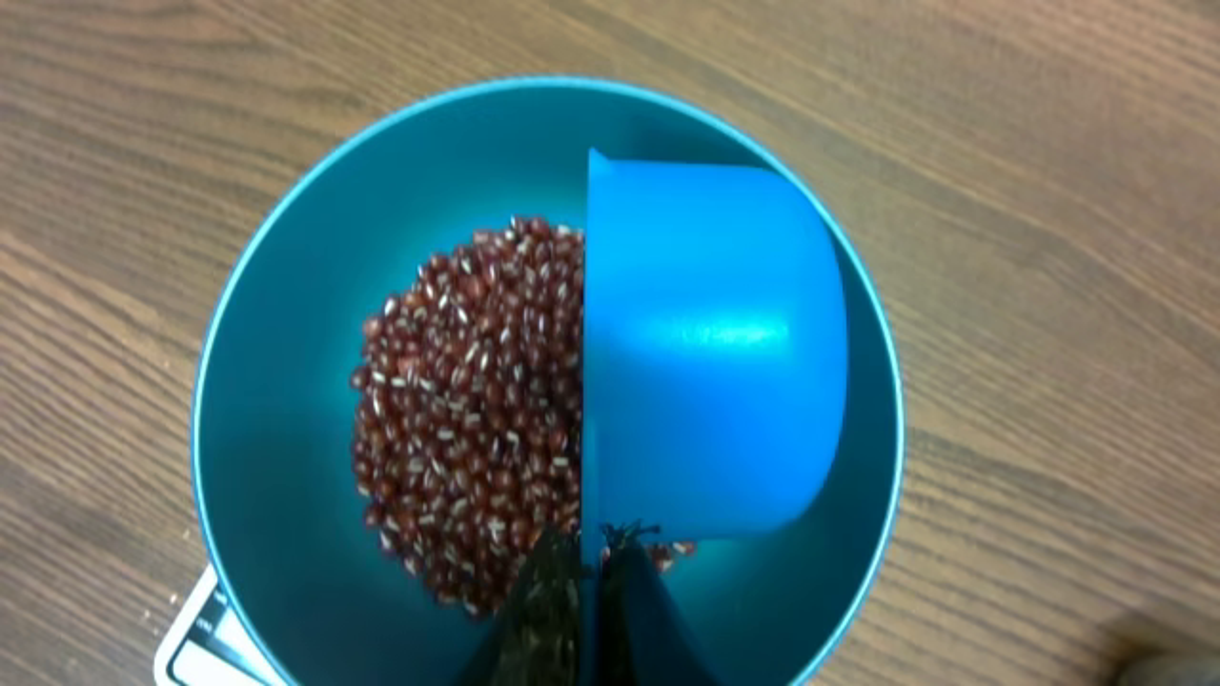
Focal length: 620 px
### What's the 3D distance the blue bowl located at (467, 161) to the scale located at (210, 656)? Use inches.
around 7.4 inches

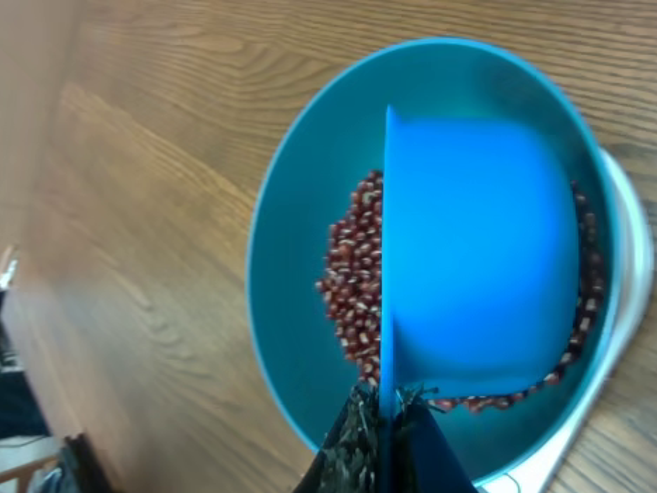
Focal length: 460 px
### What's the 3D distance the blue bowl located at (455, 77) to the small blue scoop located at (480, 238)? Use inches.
around 4.2 inches

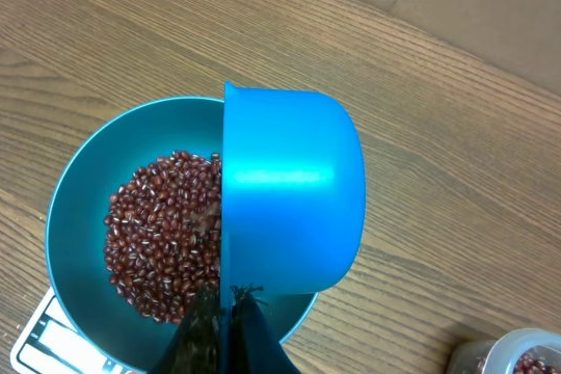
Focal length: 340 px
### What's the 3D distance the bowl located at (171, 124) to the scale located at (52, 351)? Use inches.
around 7.5 inches

